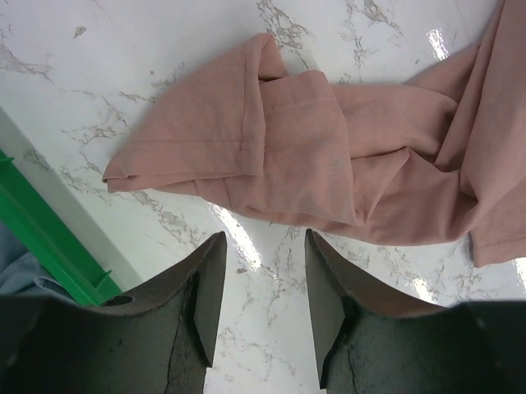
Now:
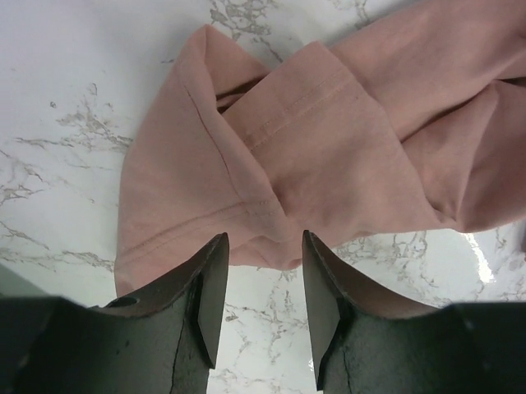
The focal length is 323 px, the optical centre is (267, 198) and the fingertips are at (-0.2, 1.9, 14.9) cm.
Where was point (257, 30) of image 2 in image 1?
[294, 45]
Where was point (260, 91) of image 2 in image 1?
[283, 82]
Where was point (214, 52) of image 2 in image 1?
[267, 50]
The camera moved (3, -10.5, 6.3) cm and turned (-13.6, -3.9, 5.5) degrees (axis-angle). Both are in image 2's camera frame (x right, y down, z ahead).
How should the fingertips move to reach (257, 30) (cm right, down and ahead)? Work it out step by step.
In image 1: (294, 45)
Lens distortion: small
With the camera's turn undone = (294, 45) rotated by (13.6, 3.9, -5.5) degrees = (301, -68)
Parallax in y = -68 - 30 = -98 px
Pixels from centre = -68 - 198 = -266 px
Depth = (focal length * move down - pixels from centre * move ahead) / parallax = (323 * (-10.5) - (-266) * 6.3) / (-98) = (-3391.5 - (-1675.8)) / (-98) = -1715.7 / (-98) = 17.5 cm
Right of the camera = (x - centre x) * depth / focal length = (257 - 267) * 17.5 / 323 = -0.5 cm
Down from the camera = (y - centre y) * depth / focal length = (30 - 198) * 17.5 / 323 = -9.1 cm
Offset = (right, down, depth) - fingertips = (-0.5, -9.1, 17.5) - (-0.2, 1.9, 14.9) = (-0.3, -11.0, 2.6) cm
Would the fingertips close on that exact spot? no
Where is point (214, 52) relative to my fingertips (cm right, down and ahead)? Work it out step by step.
In image 1: (267, 50)
Lens distortion: small
With the camera's turn undone = (267, 50) rotated by (13.6, 3.9, -5.5) degrees = (270, -57)
Parallax in y = -57 - 52 = -109 px
Pixels from centre = -57 - 198 = -255 px
Depth = (focal length * move down - pixels from centre * move ahead) / parallax = (323 * (-10.5) - (-255) * 6.3) / (-109) = (-3391.5 - (-1606.5)) / (-109) = -1785 / (-109) = 16.4 cm
Right of the camera = (x - centre x) * depth / focal length = (214 - 267) * 16.4 / 323 = -2.7 cm
Down from the camera = (y - centre y) * depth / focal length = (52 - 198) * 16.4 / 323 = -7.4 cm
Offset = (right, down, depth) - fingertips = (-2.7, -7.4, 16.4) - (-0.2, 1.9, 14.9) = (-2.5, -9.3, 1.5) cm
Would the fingertips close on that exact spot? no
